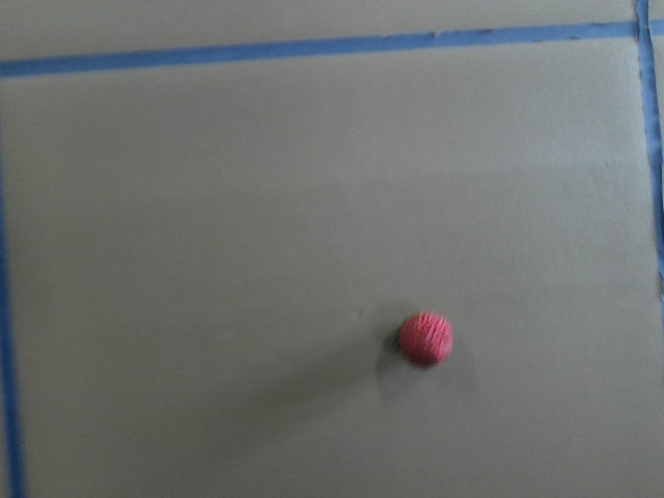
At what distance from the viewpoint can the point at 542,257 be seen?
0.298 metres

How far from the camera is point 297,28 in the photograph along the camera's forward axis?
0.950ft

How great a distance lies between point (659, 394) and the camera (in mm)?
302

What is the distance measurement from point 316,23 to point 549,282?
0.212 metres

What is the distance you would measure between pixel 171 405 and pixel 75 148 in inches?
6.35

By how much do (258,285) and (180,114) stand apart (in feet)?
0.367

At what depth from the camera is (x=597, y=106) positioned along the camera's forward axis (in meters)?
0.300

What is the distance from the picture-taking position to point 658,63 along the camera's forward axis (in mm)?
302

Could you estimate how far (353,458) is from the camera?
0.956 ft

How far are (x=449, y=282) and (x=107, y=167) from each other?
0.215 m

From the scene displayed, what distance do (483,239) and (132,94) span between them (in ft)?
0.746

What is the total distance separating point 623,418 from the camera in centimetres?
30.1

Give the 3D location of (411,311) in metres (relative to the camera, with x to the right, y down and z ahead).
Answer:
(0.048, 0.036, 0.293)

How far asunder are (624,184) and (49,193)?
13.72 inches

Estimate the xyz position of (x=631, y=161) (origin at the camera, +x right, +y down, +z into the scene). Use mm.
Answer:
(187, -57, 301)

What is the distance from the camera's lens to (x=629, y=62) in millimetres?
301

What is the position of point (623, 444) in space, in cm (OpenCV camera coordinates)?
(18.2, 12.1, 30.1)

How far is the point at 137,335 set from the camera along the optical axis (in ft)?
0.935
